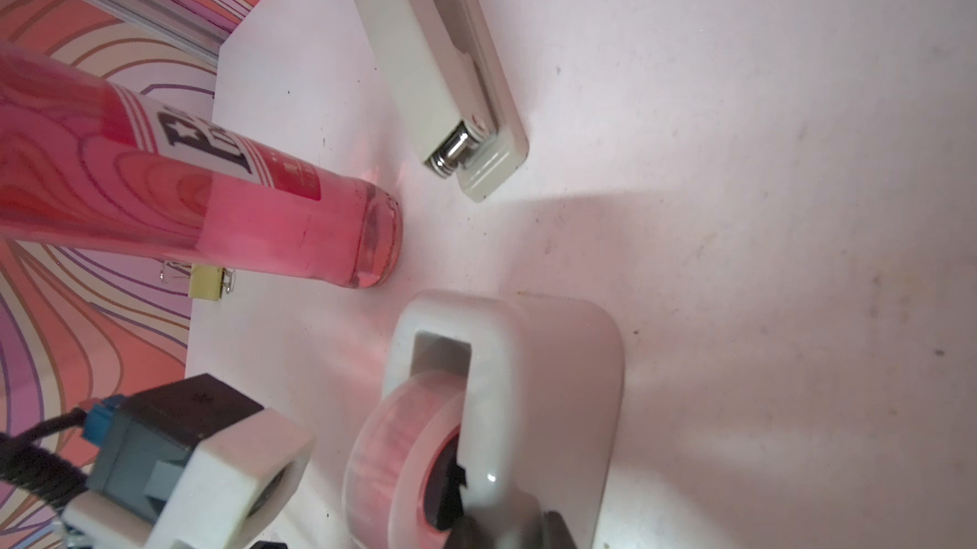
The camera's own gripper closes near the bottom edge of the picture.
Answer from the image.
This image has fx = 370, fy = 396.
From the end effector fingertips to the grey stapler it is 12.9 centimetres.
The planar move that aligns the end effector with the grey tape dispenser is 0.9 centimetres to the right and 3.2 centimetres up.
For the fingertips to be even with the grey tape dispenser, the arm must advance 1.7 centimetres.
